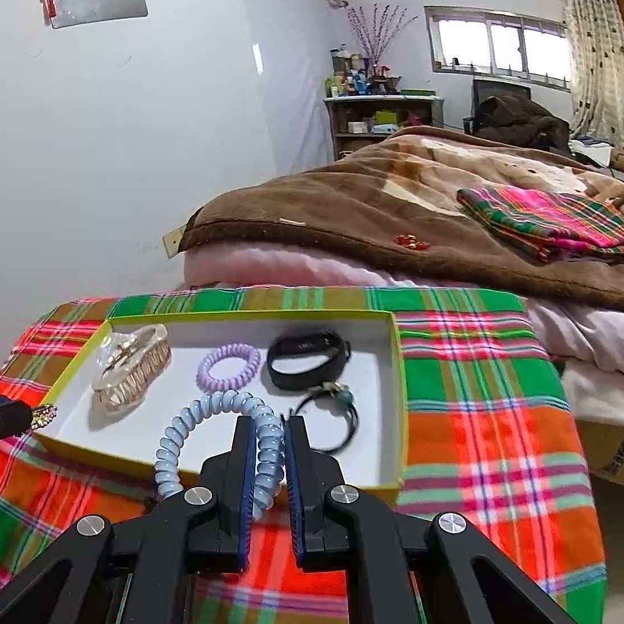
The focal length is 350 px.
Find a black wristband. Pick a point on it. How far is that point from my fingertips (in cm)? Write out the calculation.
Where the fingertips would meet: pixel (269, 436), depth ≈ 12.9 cm
Black wristband: pixel (330, 344), depth ≈ 28.2 cm
Forward = object depth - fingertip depth = 28.2 - 12.9 = 15.3 cm
Right of the fingertips ≈ 5.1 cm
Down from the fingertips ≈ -3.3 cm
Total distance = √(forward² + right² + down²) = √(15.3² + 5.1² + (-3.3)²) = 16.5 cm
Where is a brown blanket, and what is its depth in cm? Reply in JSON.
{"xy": [393, 188], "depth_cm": 61.1}
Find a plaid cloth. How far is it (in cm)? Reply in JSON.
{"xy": [494, 441], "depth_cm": 19.0}
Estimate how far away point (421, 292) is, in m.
0.329
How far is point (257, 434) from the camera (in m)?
0.129
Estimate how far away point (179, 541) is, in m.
0.063
